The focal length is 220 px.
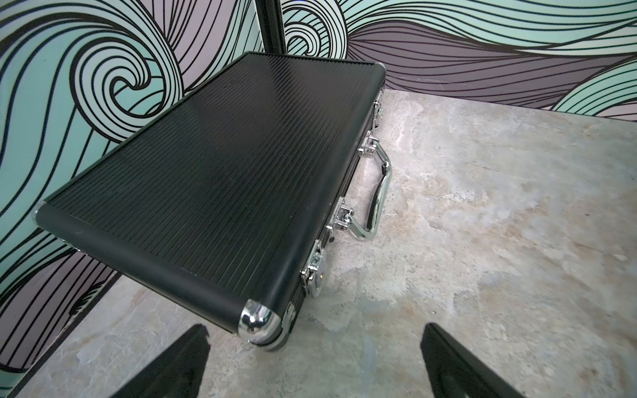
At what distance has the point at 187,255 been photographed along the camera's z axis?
5.38 inches

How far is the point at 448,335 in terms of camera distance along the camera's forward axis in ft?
0.27

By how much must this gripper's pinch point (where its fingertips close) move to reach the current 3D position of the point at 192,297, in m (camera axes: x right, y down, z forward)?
(-0.068, 0.000, 0.029)

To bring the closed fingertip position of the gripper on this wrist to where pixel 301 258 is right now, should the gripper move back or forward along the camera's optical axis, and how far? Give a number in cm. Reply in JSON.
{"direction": "forward", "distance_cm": 4.2}

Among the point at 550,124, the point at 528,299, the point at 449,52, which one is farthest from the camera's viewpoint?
the point at 449,52

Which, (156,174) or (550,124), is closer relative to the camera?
(156,174)

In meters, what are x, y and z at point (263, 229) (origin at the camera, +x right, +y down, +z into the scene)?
(-0.034, 0.017, 0.145)

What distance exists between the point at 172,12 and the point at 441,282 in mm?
381

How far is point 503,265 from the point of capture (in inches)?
7.06

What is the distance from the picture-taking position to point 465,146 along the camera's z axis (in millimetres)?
266

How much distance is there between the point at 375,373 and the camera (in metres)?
0.14

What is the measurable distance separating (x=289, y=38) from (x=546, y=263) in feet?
1.59

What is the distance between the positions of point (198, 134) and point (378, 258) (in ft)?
0.65

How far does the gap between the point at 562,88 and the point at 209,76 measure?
0.50 metres

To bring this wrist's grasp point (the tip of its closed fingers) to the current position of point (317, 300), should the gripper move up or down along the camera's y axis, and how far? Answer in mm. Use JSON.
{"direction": "down", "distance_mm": 21}

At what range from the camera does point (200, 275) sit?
0.423 feet

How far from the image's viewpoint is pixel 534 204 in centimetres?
21.1

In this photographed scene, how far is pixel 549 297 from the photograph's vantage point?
16.3 centimetres

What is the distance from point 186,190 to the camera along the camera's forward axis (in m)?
0.17

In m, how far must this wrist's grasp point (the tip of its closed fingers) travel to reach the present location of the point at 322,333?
0.07

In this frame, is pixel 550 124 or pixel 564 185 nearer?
pixel 564 185

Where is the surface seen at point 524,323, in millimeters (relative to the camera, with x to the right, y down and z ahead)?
(146, 80, 154)

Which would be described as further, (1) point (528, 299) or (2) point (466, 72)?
(2) point (466, 72)

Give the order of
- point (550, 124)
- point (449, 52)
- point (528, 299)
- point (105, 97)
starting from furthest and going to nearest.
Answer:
point (449, 52) → point (550, 124) → point (105, 97) → point (528, 299)

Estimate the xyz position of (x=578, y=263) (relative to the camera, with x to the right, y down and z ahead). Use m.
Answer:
(0.210, 0.046, 0.176)

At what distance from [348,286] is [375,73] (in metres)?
0.23

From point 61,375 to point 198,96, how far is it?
0.26 meters
